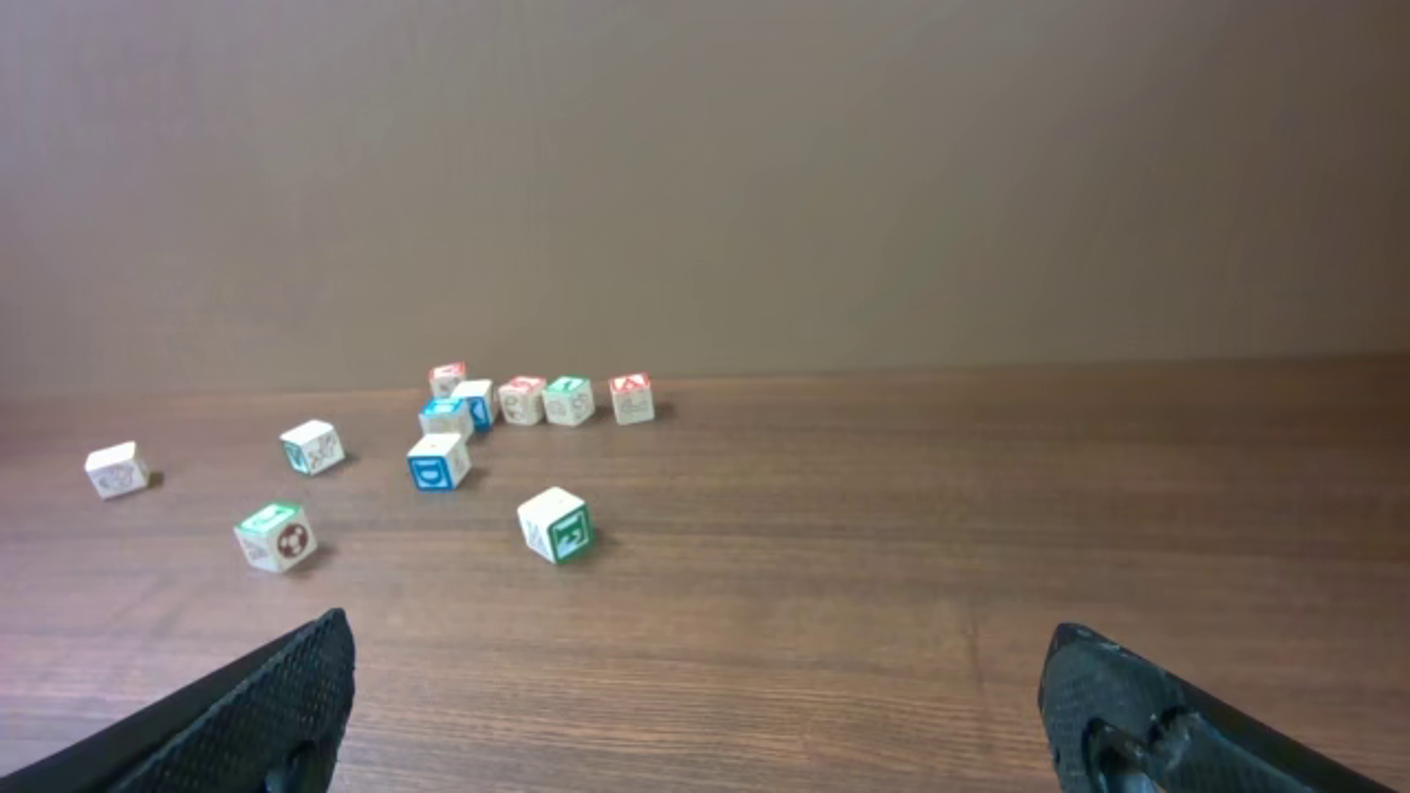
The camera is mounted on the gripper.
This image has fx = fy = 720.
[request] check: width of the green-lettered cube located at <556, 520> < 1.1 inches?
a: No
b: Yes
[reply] a: No
